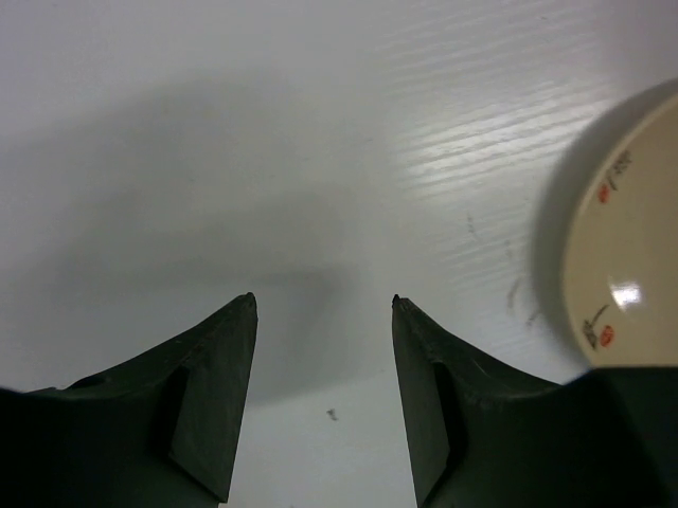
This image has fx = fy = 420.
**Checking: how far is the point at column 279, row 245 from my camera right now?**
18.7 centimeters

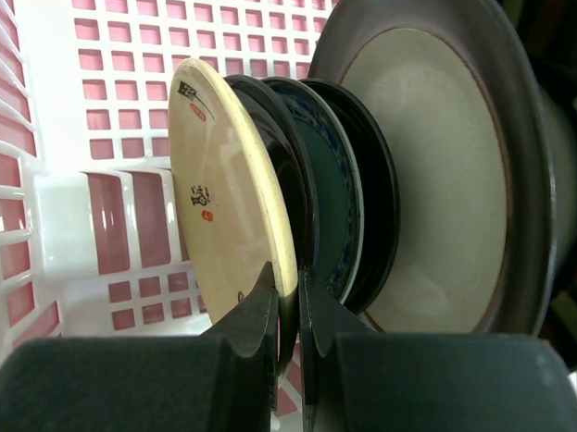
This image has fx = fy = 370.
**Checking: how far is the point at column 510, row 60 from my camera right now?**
11.0 centimeters

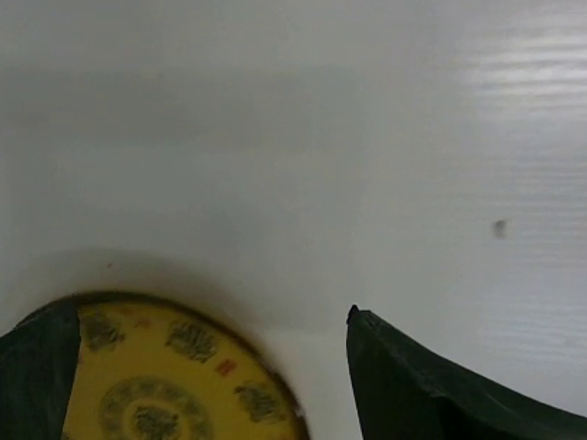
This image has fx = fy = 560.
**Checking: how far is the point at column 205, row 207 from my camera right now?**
21.7 centimeters

